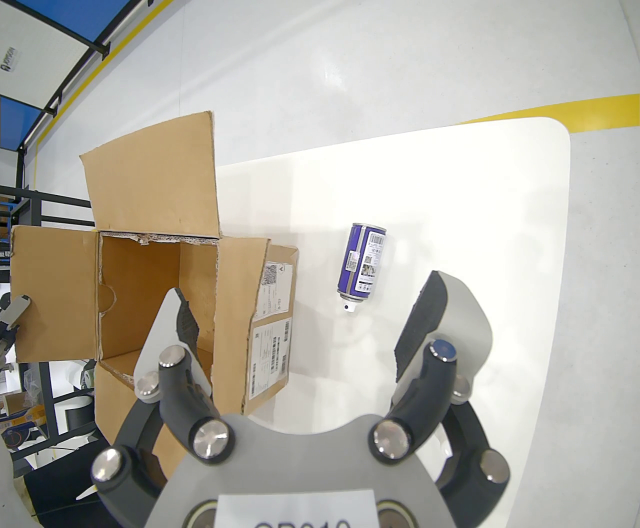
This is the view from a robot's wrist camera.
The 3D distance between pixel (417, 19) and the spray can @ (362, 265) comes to 118.0 centimeters.
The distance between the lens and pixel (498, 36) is 73.9 centimeters.
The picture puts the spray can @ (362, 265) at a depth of 30.1 centimeters.
